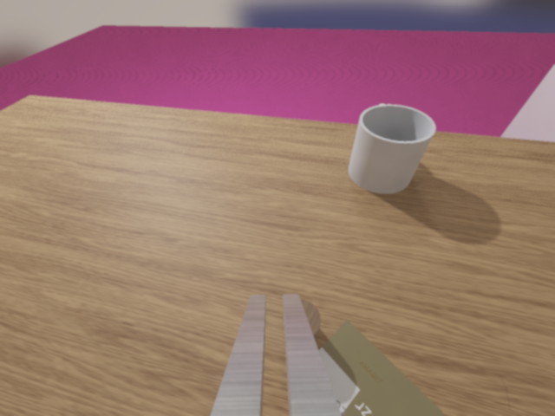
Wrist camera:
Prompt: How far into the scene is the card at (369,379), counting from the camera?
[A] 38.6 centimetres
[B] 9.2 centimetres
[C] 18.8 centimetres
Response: [C] 18.8 centimetres

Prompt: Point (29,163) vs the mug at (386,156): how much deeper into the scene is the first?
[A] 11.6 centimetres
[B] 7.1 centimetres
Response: [A] 11.6 centimetres

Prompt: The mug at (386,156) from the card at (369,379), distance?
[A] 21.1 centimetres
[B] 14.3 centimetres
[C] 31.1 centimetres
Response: [A] 21.1 centimetres

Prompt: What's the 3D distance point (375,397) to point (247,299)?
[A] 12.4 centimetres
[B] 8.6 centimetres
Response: [A] 12.4 centimetres

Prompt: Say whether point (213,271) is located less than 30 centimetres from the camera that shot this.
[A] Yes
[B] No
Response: [A] Yes

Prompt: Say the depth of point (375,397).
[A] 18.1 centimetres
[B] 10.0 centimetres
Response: [A] 18.1 centimetres

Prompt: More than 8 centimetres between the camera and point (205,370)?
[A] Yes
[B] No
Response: [A] Yes

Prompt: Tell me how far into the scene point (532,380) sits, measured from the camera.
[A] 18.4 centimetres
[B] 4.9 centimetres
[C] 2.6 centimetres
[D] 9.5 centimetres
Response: [A] 18.4 centimetres

